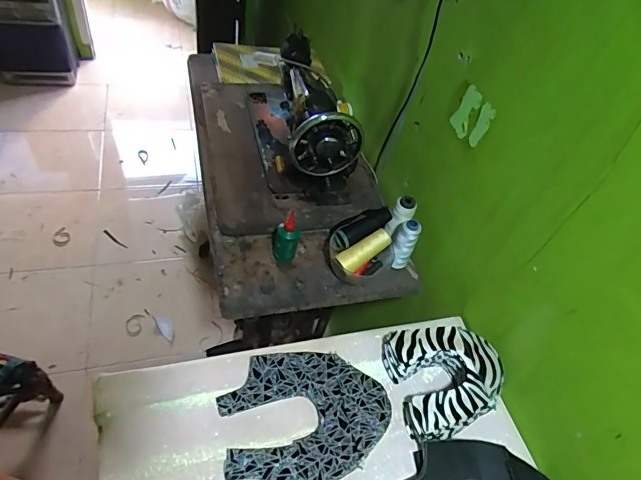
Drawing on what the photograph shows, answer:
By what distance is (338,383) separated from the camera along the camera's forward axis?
0.654 m

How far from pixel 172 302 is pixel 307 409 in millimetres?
1050

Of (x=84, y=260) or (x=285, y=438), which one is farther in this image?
(x=84, y=260)

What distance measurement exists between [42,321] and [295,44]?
1.196 m

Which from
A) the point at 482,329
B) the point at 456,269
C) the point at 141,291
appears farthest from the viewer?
the point at 141,291

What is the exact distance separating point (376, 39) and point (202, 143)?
0.479 m

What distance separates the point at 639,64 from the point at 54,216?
183.4 cm

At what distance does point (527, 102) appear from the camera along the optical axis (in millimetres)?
622

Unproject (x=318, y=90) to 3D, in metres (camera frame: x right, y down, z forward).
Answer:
(-0.004, -0.289, 0.843)

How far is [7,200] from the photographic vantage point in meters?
1.665

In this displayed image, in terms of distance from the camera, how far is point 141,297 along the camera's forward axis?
5.099ft

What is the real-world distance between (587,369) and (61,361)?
1.399 metres

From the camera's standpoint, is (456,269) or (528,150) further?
(456,269)

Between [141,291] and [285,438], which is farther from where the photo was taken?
[141,291]

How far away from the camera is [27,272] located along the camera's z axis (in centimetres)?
151.5

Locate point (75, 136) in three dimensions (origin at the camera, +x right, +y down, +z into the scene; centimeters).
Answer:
(-117.0, -49.6, 208.7)

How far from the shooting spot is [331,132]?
789 millimetres

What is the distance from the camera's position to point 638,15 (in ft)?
1.496

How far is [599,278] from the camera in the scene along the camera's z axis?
529mm

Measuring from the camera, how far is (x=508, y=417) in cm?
69.4

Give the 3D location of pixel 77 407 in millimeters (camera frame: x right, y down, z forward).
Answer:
(-724, 500, 1304)

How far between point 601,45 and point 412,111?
0.417 metres

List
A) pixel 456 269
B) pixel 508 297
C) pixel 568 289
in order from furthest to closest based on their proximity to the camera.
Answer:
pixel 456 269 → pixel 508 297 → pixel 568 289
